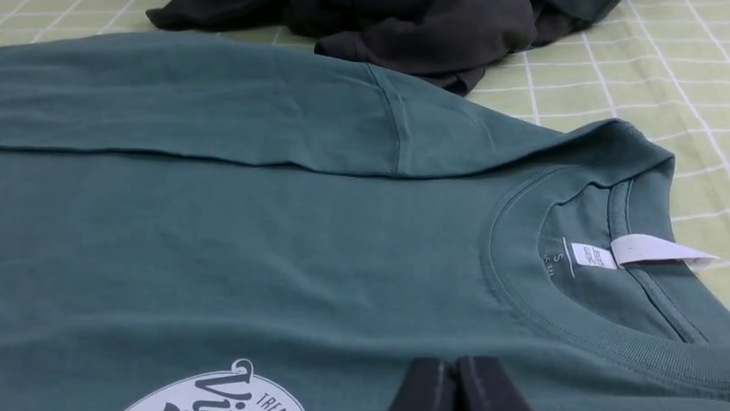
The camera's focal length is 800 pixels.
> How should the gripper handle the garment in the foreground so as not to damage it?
It should grasp a fold of the fabric gently and lift it slowly, without pulling on the neckline.
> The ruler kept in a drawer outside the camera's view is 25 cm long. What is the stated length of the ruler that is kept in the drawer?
The ruler is stated to be 25 cm long.
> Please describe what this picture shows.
A dark green shirt with a printed emblem lies on a cloth-covered surface, with dark crumpled fabric behind it and the tips of a dark gripper at the lower edge.
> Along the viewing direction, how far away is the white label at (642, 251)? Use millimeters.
About 372 millimetres
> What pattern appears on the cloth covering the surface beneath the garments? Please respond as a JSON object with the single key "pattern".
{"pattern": "grid of pale lines"}
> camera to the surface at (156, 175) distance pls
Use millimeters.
About 457 millimetres
